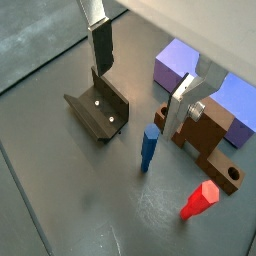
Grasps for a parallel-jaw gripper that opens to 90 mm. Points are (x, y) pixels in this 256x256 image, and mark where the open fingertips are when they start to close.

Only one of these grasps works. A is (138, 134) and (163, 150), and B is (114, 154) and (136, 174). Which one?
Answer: A

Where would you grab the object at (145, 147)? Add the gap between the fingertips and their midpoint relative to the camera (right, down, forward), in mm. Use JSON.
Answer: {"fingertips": [[136, 140], [162, 150]], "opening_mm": 43, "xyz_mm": [39, 21, 252]}

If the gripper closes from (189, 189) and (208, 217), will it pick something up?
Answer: Yes

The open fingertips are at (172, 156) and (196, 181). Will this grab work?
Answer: No

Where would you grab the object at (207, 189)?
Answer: [[189, 182], [212, 220]]

